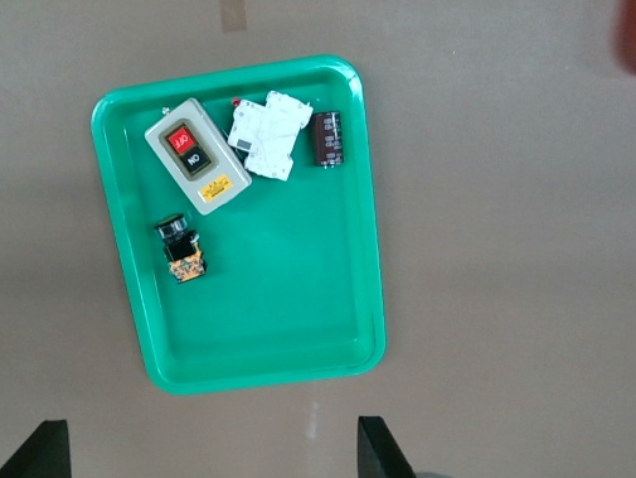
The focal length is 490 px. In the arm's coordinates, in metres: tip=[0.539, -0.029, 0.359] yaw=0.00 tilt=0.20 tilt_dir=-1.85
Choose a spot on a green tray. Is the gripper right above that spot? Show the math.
Green tray: at (286, 303)
Going straight down, the gripper lands at: (255, 205)
Offset right in the image ≈ 0.033 m
Offset up in the image ≈ -0.110 m
Image right, in the arm's axes = (cos(yaw), sin(yaw)) = (cos(0.00), sin(0.00)) = (1.000, 0.000)
Image up, in the arm's axes = (-sin(yaw), cos(yaw)) = (0.000, 1.000)
Move = offset right × image right + offset up × image up = 0.033 × (1.000, 0.000) + (-0.110) × (0.000, 1.000) = (0.033, -0.110) m
Goal = tip + move = (0.539, -0.029) + (0.033, -0.110) = (0.572, -0.139) m
Distance to move = √(0.033² + (-0.110)²) = 0.115 m
Lined up (within 0.02 m)? 0.115 ≥ 0.02, so no
